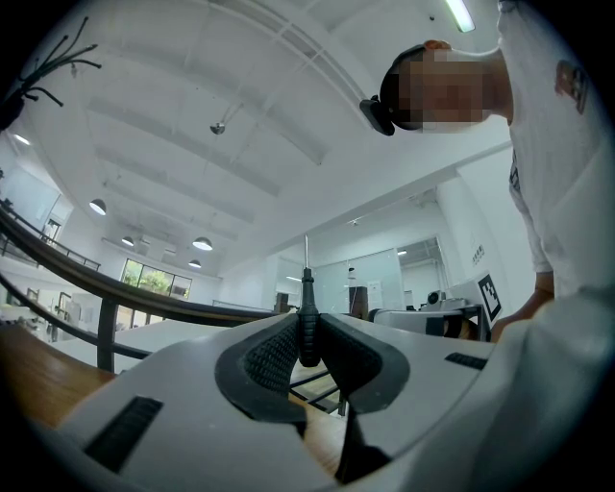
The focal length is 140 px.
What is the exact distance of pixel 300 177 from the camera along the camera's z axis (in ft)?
11.34

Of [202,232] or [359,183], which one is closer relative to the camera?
[359,183]

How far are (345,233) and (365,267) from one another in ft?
4.66

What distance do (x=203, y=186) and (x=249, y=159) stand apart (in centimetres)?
195.7

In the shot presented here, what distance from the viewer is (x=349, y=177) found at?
2.23 metres

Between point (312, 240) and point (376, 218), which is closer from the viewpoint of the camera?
point (376, 218)

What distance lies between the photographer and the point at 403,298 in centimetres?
307.5

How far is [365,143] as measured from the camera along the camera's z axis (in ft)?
7.12

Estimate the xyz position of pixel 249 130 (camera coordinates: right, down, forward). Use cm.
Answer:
(-123.1, -240.6, 243.9)

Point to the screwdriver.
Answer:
[306,299]

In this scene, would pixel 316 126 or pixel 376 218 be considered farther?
pixel 376 218

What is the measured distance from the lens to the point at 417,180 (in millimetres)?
1380

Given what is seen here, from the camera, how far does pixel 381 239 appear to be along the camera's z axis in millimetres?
4022

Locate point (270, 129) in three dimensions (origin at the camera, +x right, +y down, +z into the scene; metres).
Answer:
(-0.715, -2.191, 2.263)

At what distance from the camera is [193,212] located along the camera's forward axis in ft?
15.23

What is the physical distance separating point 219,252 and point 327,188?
6.85 m

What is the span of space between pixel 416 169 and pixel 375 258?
116.83 inches

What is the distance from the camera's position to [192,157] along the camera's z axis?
2803 millimetres
